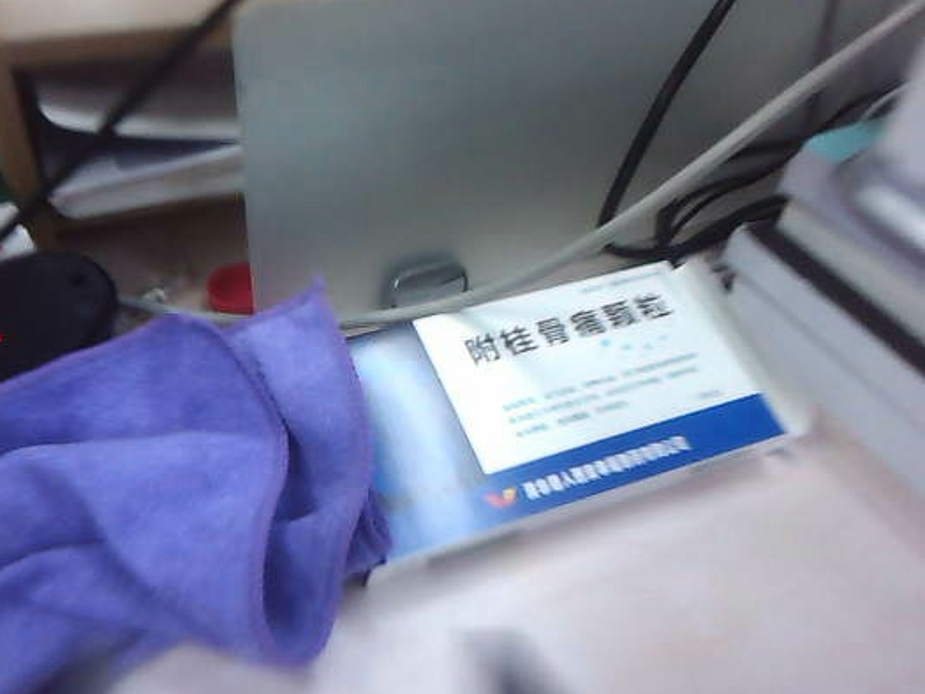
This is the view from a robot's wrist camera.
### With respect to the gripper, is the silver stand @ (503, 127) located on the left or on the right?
Going by the photo, right.

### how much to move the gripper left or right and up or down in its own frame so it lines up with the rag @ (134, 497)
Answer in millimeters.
It's 72 mm left and 102 mm down in the gripper's frame.

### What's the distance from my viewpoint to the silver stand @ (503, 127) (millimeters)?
358 mm from the camera.

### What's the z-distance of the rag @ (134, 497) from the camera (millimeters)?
Looks like 267 mm.

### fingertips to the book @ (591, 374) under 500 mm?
yep

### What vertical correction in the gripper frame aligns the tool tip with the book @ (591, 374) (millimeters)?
Go 104 mm down.

